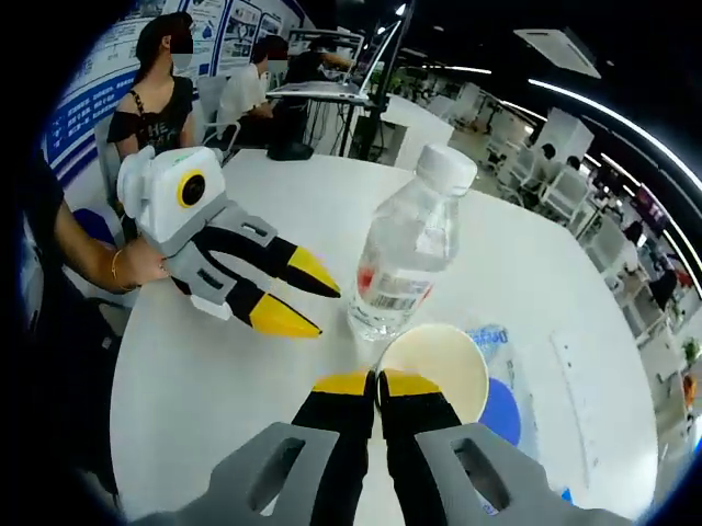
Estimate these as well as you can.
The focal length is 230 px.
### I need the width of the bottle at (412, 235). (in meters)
Probably around 0.056 m.

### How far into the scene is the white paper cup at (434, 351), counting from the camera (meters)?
Looks like 0.138 m.

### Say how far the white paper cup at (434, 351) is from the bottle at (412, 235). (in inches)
Somewhere around 2.9 in.

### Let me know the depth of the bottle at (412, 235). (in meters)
The depth is 0.133 m.

